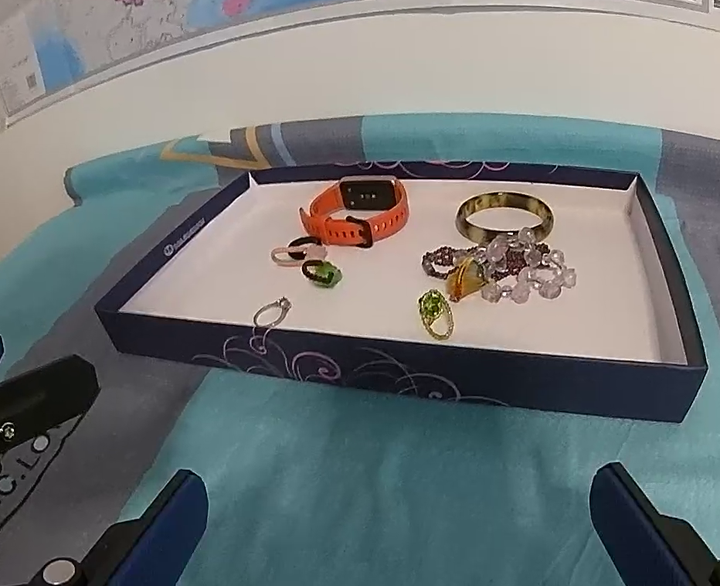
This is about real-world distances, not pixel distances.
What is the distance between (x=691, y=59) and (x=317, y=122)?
33.3 cm

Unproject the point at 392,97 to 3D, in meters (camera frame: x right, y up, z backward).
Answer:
(0.027, 0.174, -0.395)

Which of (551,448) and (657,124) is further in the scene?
(657,124)

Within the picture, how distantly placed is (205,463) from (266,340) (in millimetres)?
59

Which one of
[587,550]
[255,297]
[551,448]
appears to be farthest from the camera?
[255,297]

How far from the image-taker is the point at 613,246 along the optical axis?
258 millimetres

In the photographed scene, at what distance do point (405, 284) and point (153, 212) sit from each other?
29.9 centimetres

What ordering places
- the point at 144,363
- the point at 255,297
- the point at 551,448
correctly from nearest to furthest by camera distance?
the point at 551,448 → the point at 144,363 → the point at 255,297

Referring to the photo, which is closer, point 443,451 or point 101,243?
point 443,451

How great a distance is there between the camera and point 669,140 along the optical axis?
30.8cm

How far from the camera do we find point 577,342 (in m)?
0.200

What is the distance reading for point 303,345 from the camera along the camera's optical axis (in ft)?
0.632

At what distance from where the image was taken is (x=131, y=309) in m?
0.260

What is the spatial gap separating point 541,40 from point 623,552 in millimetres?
367

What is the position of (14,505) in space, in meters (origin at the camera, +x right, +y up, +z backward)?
(-0.174, -0.097, -0.170)

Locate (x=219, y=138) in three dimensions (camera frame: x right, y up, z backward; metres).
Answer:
(-0.147, 0.161, -0.459)

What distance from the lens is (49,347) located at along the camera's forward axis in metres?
0.275

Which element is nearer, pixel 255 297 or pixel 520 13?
pixel 255 297

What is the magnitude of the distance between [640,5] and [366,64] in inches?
9.38

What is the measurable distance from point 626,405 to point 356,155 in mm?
324

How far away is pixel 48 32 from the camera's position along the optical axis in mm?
463

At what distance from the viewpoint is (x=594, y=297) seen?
0.223 metres

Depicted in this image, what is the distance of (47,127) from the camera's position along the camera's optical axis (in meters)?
0.559
